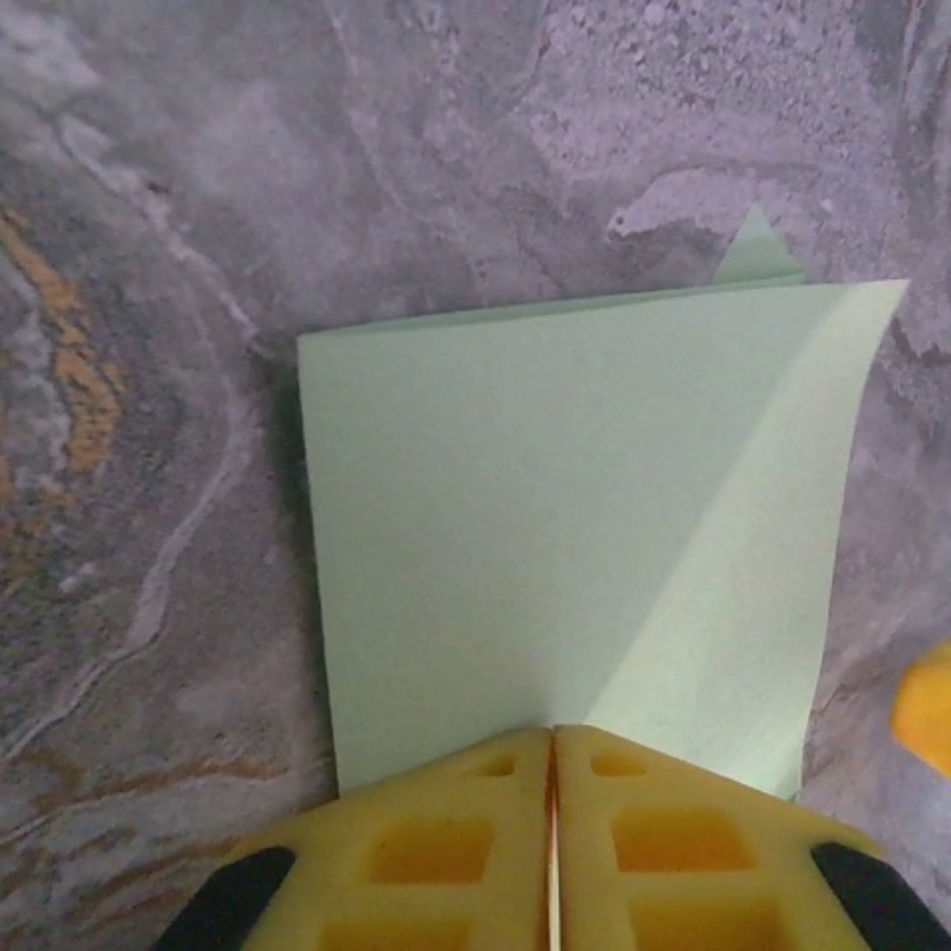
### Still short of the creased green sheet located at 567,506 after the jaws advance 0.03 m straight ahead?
no

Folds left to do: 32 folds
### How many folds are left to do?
There are 32 folds left to do.

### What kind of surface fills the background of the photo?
It is a grey-purple, stone-patterned surface with pale veins and rusty orange streaks.

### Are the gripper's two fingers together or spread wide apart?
Together, nearly closed

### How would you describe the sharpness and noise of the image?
Slightly soft and grainy

